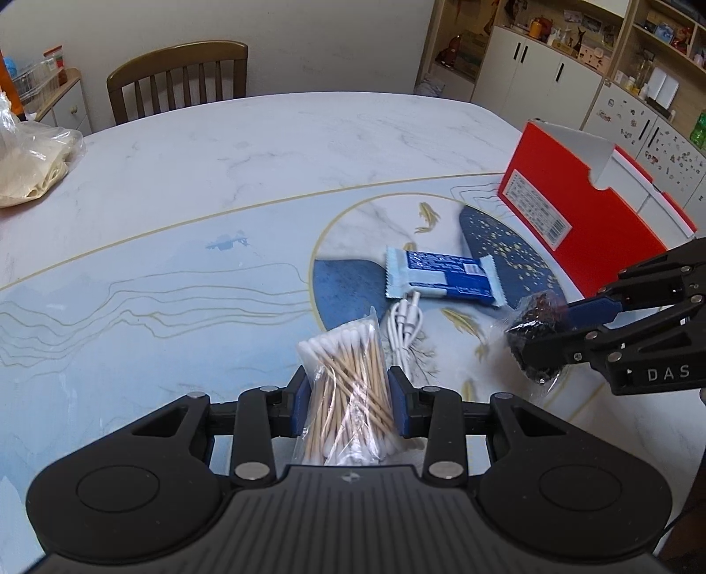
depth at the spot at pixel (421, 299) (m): 0.251
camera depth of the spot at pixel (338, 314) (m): 0.234
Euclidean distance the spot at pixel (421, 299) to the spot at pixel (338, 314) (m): 0.066
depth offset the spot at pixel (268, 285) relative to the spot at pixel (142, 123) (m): -0.148
